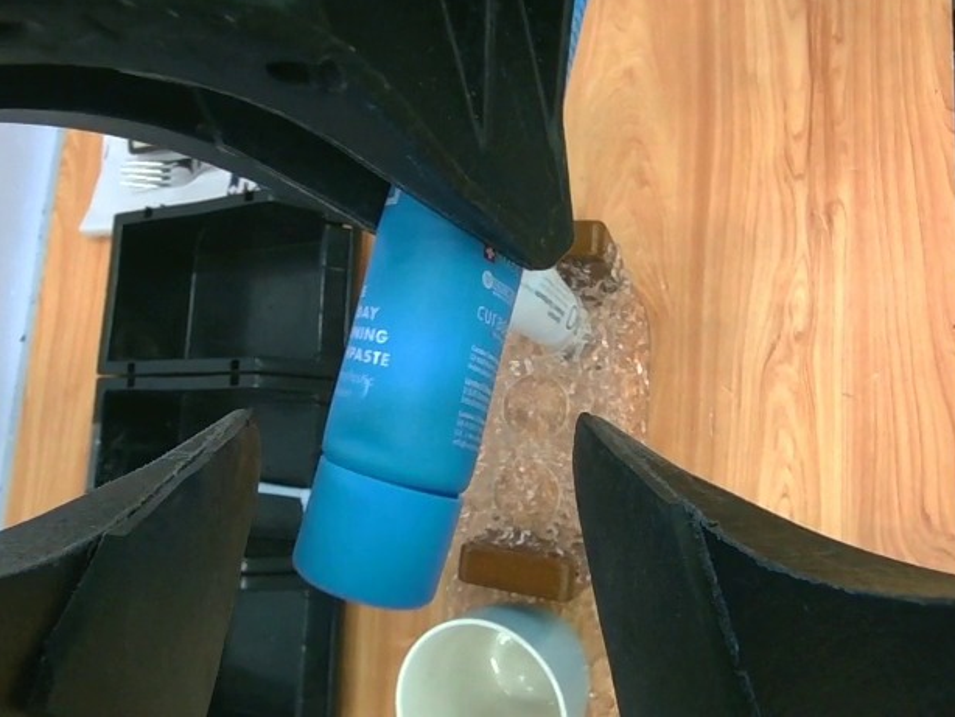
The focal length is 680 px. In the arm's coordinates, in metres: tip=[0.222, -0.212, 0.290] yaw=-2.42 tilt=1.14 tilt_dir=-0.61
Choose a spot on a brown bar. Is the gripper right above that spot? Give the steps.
Brown bar: pixel (526, 573)
Spot straight below the gripper: (415, 428)
Error right in the image ≈ -0.038 m (as if seen from straight overhead; perspective puts the point's pixel right of the landing spot)
Error up in the image ≈ -0.055 m
Image right, in the arm's axes = (cos(yaw), sin(yaw)) = (cos(-2.42), sin(-2.42)) = (-0.751, -0.661)
Image up, in the arm's axes = (-sin(yaw), cos(yaw)) = (0.661, -0.751)
Move = error right * image right + error up * image up = -0.038 * (-0.751, -0.661) + (-0.055) * (0.661, -0.751) = (-0.008, 0.066) m
Goal = tip + move = (0.222, -0.212) + (-0.008, 0.066) = (0.214, -0.146) m
Length of the move = sqrt((-0.008)^2 + 0.066^2) = 0.066 m
Lined up (within 0.02 m)? 0.066 >= 0.02, so no
